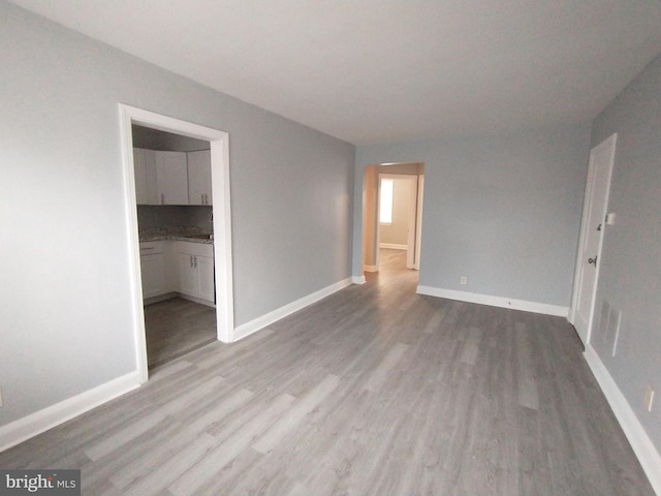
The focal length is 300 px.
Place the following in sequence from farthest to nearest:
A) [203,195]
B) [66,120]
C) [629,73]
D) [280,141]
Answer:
1. [203,195]
2. [280,141]
3. [629,73]
4. [66,120]

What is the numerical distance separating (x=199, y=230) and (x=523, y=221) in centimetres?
483

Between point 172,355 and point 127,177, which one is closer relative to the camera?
point 127,177

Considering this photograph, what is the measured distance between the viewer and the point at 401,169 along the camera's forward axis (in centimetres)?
693

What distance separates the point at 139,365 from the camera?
240 cm

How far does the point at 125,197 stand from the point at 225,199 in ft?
2.93

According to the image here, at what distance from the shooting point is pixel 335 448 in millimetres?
1820

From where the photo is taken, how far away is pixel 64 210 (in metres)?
1.92

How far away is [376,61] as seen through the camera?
220 centimetres

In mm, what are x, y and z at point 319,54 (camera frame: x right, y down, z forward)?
(-76, -1349, 2113)

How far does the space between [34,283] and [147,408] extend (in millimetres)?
1090

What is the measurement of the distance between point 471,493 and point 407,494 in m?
0.33

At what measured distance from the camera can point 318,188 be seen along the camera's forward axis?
4426 millimetres

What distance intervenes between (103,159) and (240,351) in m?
1.99

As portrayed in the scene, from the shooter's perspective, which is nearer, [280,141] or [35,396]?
[35,396]

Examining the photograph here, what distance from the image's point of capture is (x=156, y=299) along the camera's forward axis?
4.36 meters

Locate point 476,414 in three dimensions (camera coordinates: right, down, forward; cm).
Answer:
(103, 117, 213)

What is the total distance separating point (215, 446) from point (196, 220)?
3.92 meters

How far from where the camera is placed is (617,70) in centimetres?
228

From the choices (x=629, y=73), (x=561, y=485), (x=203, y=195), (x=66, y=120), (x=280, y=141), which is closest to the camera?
(x=561, y=485)

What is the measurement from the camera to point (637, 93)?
2344mm

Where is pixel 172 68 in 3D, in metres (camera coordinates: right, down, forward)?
(-1.23, -1.40, 2.37)

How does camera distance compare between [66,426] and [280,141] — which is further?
[280,141]
